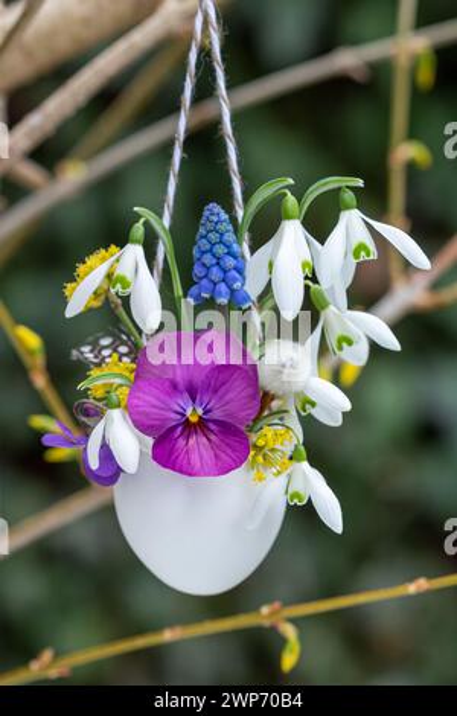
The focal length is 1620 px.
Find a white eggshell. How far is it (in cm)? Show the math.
Position in the image: (198, 524)
Opposite edges: (118, 515), (276, 533)
Size in pixels = √((276 - 118)² + (533 - 515)²) = 159 px
True size ≈ 4.3 cm
Distance from the camera = focal length × true size / size in pixels = 1620 × 4.3 / 159 = 43.8 cm
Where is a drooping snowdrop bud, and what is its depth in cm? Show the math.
Position in the image: (284, 262)
Opposite edges: (282, 316), (294, 198)
Size in pixels = √((294 - 282)² + (316 - 198)²) = 119 px
True size ≈ 3.0 cm
Distance from the camera = focal length × true size / size in pixels = 1620 × 3.0 / 119 = 40.8 cm
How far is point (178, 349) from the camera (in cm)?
41.5
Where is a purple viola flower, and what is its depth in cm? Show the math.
Position in the image: (195, 401)
Opposite edges: (186, 334), (206, 476)
Size in pixels = √((206 - 186)² + (476 - 334)²) = 143 px
True size ≈ 3.7 cm
Distance from the camera = focal length × true size / size in pixels = 1620 × 3.7 / 143 = 41.9 cm
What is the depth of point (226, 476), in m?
0.437
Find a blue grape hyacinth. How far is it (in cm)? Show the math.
Position in the image: (218, 262)
Opposite edges: (212, 203), (223, 305)
Size in pixels = √((223 - 212)² + (305 - 203)²) = 103 px
True size ≈ 2.6 cm
Distance from the camera = focal length × true size / size in pixels = 1620 × 2.6 / 103 = 40.9 cm
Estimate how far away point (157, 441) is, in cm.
42.1
